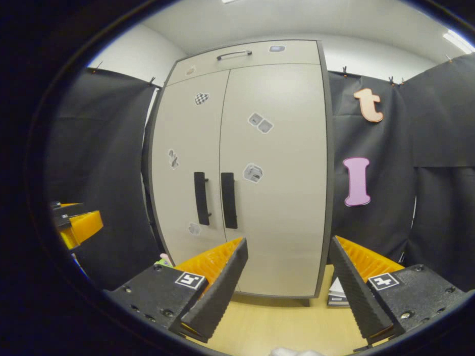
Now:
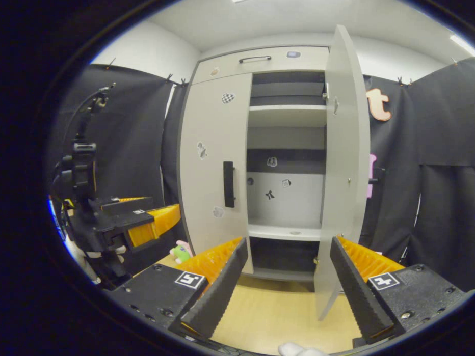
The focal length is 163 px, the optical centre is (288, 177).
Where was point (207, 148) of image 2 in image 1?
[178, 156]
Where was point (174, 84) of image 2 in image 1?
[156, 87]
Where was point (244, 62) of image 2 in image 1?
[222, 59]
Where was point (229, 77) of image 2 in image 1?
[204, 76]
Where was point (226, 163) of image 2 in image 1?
[197, 174]
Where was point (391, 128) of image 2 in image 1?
[383, 130]
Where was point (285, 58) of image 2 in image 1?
[267, 52]
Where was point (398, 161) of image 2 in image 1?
[392, 164]
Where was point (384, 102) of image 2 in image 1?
[375, 103]
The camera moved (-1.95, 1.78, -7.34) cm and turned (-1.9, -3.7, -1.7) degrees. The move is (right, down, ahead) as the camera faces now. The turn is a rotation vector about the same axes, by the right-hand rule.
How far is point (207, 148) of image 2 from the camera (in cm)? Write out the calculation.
Same point in image 1: (178, 156)
Lens distortion: too large to triangulate
Estimated depth: about 46.2 cm
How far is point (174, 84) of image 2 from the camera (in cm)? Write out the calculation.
Same point in image 1: (156, 87)
Lens distortion: too large to triangulate
Estimated depth: about 83.9 cm
